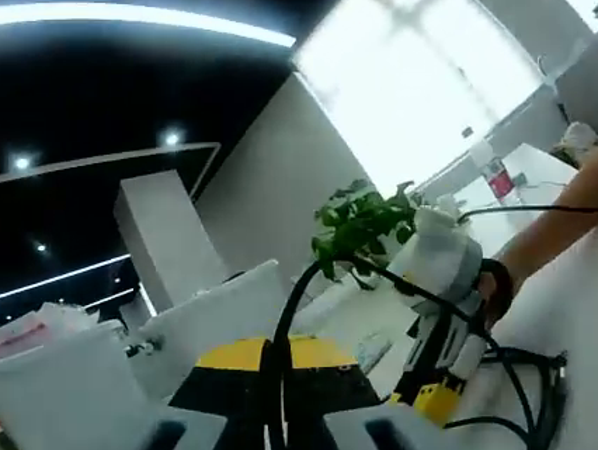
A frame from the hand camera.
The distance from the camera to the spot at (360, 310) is 76.1 centimetres.
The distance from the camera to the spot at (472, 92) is 186.8 centimetres.
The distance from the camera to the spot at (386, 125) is 242.3 centimetres.
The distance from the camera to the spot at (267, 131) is 334.1 centimetres.
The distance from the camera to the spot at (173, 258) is 285.8 centimetres.
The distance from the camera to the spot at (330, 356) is 9.4 centimetres.
